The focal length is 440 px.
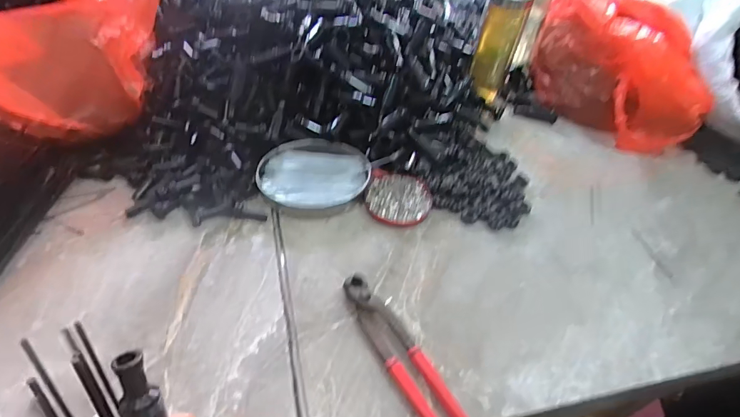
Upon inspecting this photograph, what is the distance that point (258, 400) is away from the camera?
0.375 meters

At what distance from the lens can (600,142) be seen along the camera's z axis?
0.677 metres

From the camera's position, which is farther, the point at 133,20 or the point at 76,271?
the point at 133,20

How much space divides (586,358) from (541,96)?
0.444 metres

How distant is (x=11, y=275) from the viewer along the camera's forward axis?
0.421m

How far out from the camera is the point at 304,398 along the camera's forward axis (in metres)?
0.381

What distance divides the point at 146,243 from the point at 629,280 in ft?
1.761

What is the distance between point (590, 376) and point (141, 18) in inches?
25.54

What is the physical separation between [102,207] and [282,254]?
21.6 centimetres

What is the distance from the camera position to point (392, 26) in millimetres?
644

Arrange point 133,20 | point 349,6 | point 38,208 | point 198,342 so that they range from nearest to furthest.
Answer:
point 198,342 < point 38,208 < point 133,20 < point 349,6

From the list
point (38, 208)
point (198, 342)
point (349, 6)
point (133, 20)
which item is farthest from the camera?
point (349, 6)

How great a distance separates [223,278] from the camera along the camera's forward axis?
449 millimetres

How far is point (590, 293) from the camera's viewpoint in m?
0.489

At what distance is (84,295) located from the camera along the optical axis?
0.418 m

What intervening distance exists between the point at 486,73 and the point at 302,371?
1.709 feet

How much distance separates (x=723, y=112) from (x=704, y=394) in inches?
19.58

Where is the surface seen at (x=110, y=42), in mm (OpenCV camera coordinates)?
(-298, -191, 493)

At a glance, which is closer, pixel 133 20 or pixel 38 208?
pixel 38 208

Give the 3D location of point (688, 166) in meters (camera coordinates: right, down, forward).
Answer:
(0.480, -0.065, 0.672)

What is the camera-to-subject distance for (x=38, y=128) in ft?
1.619

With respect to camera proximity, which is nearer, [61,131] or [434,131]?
[61,131]

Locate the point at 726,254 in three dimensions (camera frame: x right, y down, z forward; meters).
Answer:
(0.426, 0.055, 0.535)
